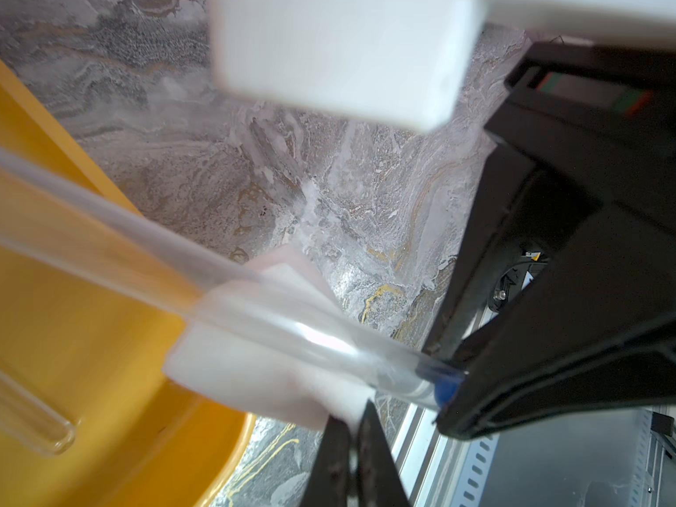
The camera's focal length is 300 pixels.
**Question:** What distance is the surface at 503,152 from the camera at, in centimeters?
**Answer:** Close to 8.2 centimeters.

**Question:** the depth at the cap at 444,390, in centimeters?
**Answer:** Maybe 9.6 centimeters.

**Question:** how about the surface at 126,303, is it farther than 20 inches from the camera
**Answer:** No

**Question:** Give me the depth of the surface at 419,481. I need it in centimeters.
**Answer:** Approximately 26.5 centimeters.

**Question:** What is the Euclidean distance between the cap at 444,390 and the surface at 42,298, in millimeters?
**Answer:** Estimated: 196 millimeters.

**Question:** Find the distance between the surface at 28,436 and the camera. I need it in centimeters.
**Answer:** I'd estimate 15.4 centimeters.

